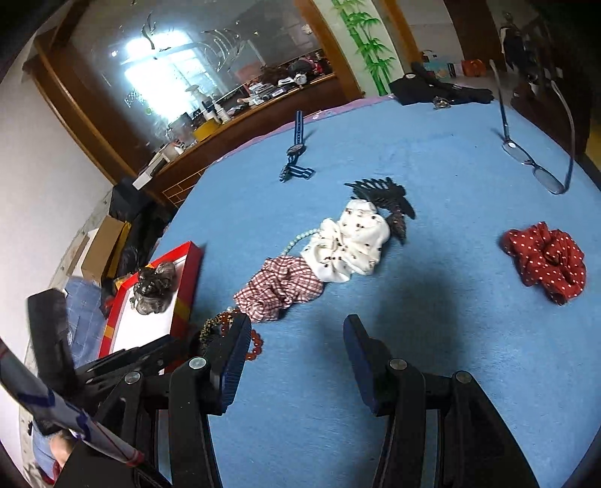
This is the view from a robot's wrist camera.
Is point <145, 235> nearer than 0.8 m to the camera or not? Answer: No.
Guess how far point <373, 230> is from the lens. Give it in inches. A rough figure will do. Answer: 7 in.
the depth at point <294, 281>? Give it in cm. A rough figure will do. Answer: 21 cm.
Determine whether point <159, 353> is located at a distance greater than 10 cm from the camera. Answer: Yes.
